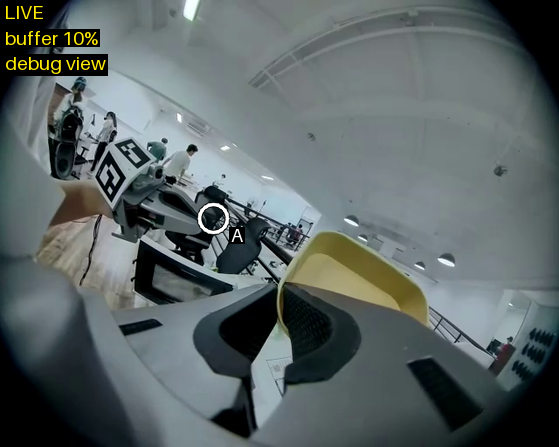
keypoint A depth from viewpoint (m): 1.81
